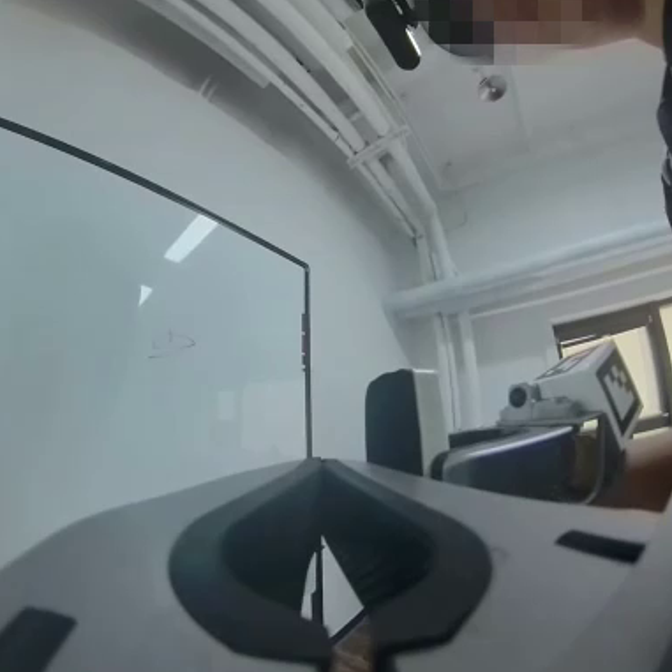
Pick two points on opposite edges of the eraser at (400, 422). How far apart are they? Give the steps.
Actual size: about 4.8 cm
Edge pixels: (365, 422), (443, 422)
Apparent size = 443 - 365 = 78 px
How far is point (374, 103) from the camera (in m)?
1.185
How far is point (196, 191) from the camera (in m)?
0.894
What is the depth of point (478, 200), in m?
1.980
